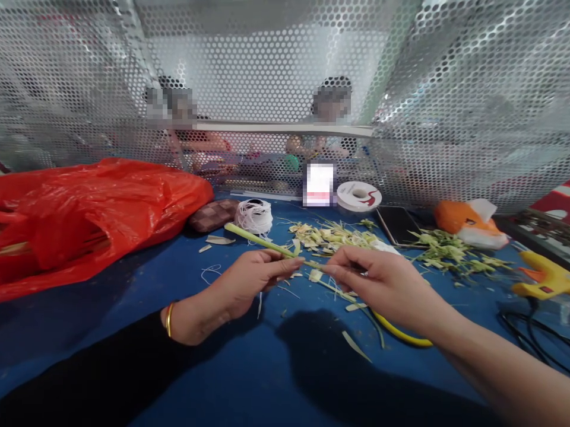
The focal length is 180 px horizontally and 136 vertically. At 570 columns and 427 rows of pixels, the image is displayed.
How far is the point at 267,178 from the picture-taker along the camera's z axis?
1.985ft

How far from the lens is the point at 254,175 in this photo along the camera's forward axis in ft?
2.003

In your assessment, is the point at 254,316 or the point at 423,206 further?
the point at 423,206

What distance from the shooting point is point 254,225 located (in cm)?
37.7

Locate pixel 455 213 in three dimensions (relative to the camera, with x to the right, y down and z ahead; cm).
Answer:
(38.8, -0.1, 46.1)

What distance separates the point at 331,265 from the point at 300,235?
0.681ft

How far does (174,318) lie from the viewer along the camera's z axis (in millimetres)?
166

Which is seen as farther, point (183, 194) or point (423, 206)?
point (423, 206)

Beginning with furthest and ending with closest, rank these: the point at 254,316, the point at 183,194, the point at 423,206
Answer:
the point at 423,206 → the point at 183,194 → the point at 254,316

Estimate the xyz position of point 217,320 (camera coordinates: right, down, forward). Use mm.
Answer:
(-69, 144, 181)

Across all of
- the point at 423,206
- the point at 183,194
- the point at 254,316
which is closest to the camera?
the point at 254,316

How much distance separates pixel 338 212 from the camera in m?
0.521

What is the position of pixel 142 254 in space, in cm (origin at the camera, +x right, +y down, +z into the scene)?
(-28.5, 10.9, 34.4)

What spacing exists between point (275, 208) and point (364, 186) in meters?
0.250

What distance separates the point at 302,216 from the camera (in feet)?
1.635

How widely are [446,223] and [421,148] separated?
23.6 centimetres

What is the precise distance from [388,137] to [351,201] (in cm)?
20.1

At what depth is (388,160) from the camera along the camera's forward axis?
47.7 centimetres

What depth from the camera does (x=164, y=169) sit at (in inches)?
17.75

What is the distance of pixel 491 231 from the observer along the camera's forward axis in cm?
41.2

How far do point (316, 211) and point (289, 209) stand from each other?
76 mm

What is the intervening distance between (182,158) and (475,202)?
73.6 centimetres
